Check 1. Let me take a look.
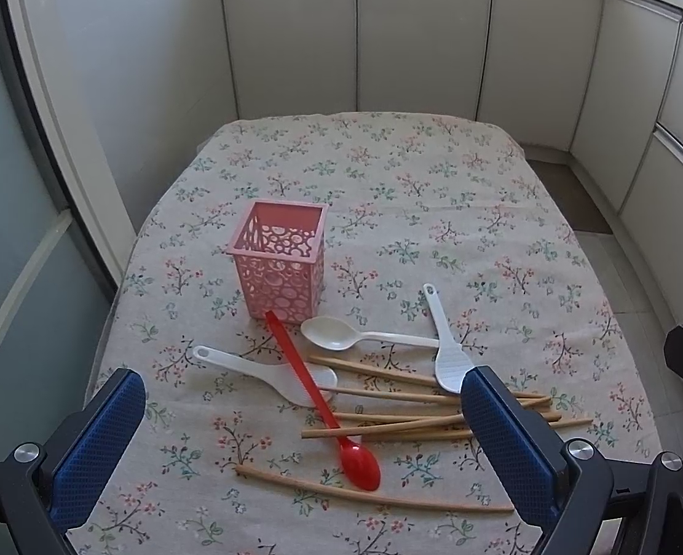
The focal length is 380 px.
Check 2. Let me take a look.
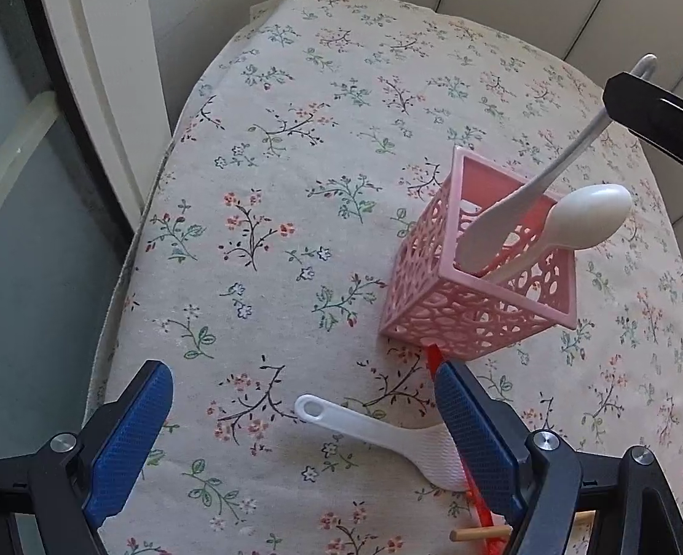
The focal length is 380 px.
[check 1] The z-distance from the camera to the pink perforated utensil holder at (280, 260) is 310 millimeters.
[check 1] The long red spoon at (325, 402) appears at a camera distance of 318 millimeters.
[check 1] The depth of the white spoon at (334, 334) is 372 millimeters.
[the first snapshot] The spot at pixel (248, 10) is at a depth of 899 millimeters.
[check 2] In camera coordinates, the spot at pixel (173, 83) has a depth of 442 millimeters.
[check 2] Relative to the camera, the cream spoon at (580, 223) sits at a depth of 159 millimeters.
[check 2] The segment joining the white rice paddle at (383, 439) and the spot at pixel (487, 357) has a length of 97 millimeters.
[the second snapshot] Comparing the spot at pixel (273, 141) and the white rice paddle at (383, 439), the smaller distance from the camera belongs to the white rice paddle at (383, 439).
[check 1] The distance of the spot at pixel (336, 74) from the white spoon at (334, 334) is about 963 millimeters.
